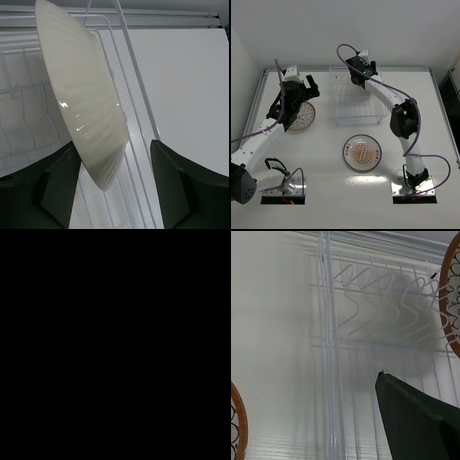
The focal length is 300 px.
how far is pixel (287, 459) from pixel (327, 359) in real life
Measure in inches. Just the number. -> 6.1
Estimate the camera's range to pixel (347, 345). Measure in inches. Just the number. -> 19.0
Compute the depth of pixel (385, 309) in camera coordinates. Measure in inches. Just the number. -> 21.4
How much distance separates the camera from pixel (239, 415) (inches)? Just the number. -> 13.6
